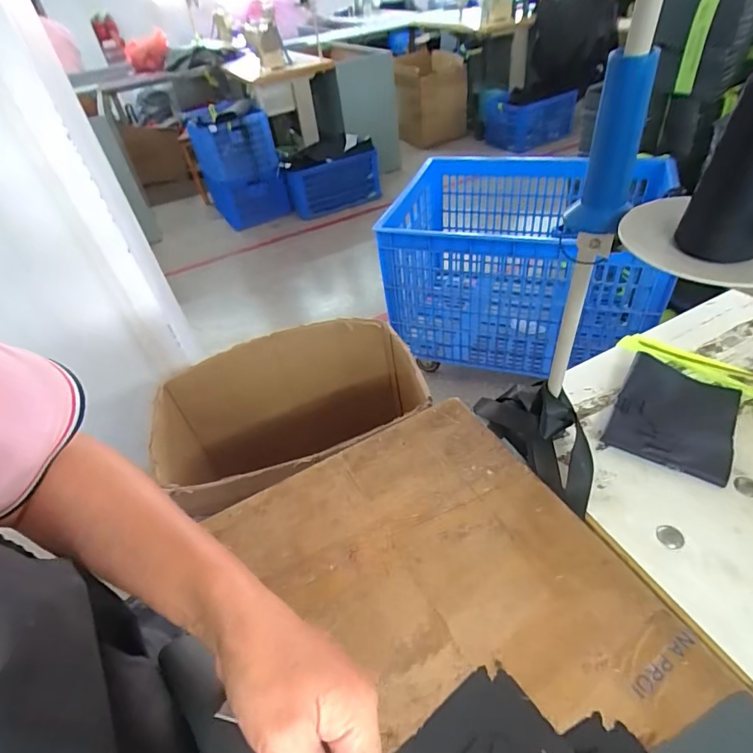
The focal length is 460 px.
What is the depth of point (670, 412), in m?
0.56
